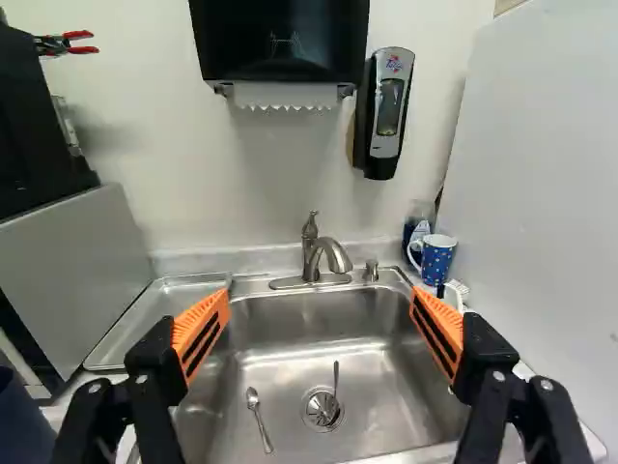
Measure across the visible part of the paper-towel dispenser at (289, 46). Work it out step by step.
Physical span ≈ 28.9 cm
Edge pixels: (197, 46), (365, 46)
Apparent span = 365 − 197 = 168 px
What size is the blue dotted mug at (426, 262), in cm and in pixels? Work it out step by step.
Physical span ≈ 14.3 cm
Edge pixels: (422, 279), (435, 234)
Apparent span = √((435 − 422)² + (279 − 234)²) = 47 px
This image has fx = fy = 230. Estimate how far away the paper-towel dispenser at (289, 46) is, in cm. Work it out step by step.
Depth = focal length × physical span ÷ apparent span = 230 × 28.9 ÷ 168 = 39.6 cm
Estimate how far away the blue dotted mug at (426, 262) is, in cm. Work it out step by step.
Depth = focal length × physical span ÷ apparent span = 230 × 14.3 ÷ 47 = 70.0 cm
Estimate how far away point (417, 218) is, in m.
0.757
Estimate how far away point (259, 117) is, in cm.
61.8
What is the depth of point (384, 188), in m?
0.752
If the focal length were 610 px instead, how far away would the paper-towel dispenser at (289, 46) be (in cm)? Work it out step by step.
Depth = focal length × physical span ÷ apparent span = 610 × 28.9 ÷ 168 = 104.9 cm
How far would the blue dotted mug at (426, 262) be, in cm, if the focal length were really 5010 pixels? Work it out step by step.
Depth = focal length × physical span ÷ apparent span = 5010 × 14.3 ÷ 47 = 1524.3 cm
